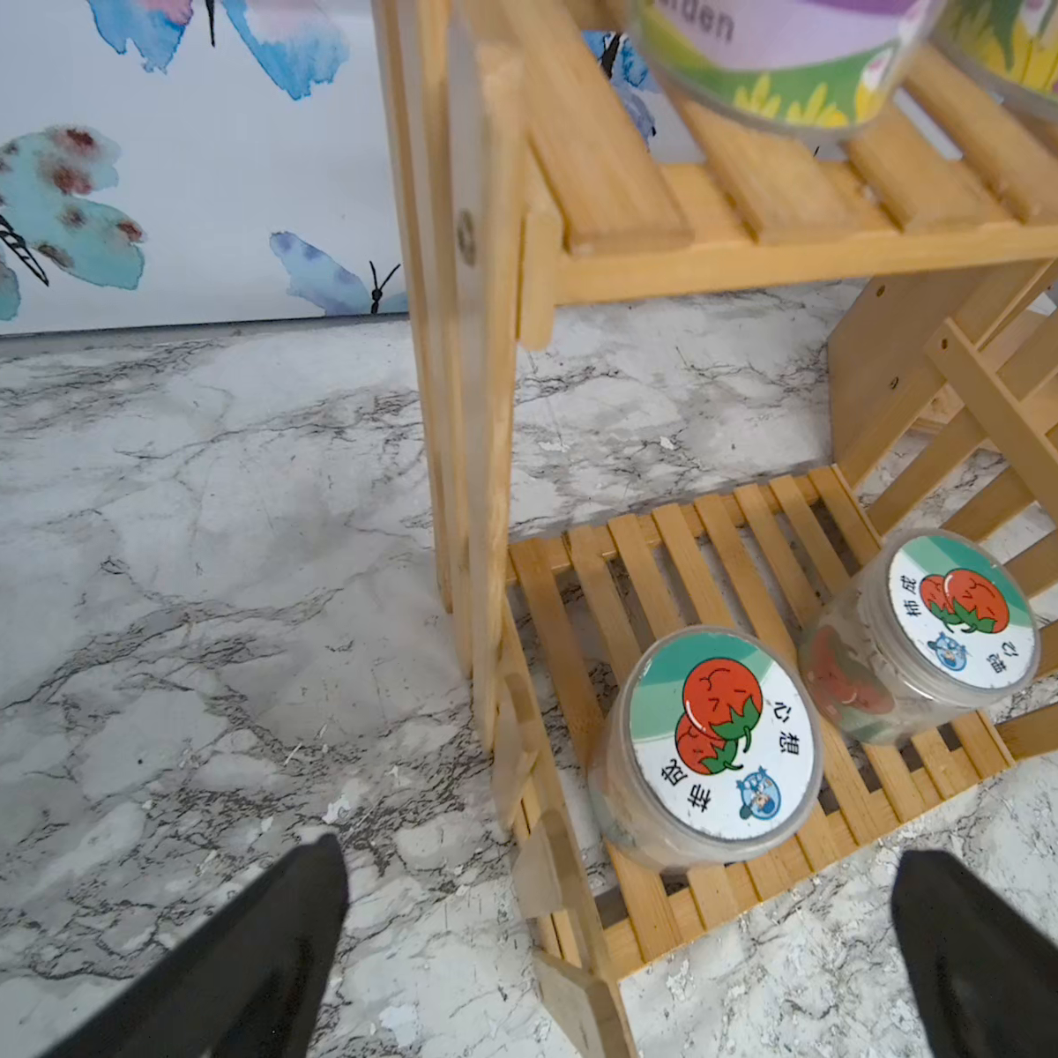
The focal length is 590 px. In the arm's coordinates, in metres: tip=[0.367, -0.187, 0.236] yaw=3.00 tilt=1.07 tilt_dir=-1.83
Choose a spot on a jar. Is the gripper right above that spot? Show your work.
Jar: at (706, 762)
Spot straight below the gripper: (518, 931)
Offset right in the picture ≈ 0.058 m
Offset up in the picture ≈ 0.048 m
Picture right, in the arm's axes = (cos(yaw), sin(yaw)) = (cos(3.00), sin(3.00)) = (-0.990, 0.141)
Picture up, in the arm's axes = (-sin(yaw), cos(yaw)) = (-0.141, -0.990)
Move = offset right × picture right + offset up × picture up = 0.058 × (-0.990, 0.141) + 0.048 × (-0.141, -0.990) = (-0.064, -0.039) m
New position = tip + move = (0.367, -0.187) + (-0.064, -0.039) = (0.303, -0.226) m
Distance to move = √((-0.064)² + (-0.039)²) = 0.075 m
Lined up (within 0.02 m)? 0.075 ≥ 0.02, so no
